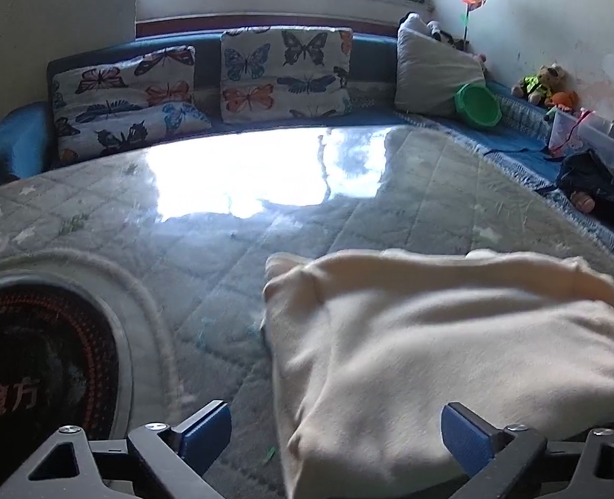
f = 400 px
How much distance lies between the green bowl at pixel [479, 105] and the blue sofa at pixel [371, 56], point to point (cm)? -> 59.7 centimetres
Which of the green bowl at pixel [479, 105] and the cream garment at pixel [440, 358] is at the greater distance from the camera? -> The green bowl
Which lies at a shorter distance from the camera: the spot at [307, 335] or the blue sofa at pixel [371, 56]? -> The spot at [307, 335]
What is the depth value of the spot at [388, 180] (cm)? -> 42.4 centimetres
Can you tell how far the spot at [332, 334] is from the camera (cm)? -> 19.5 centimetres
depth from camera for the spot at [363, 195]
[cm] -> 39.0 centimetres
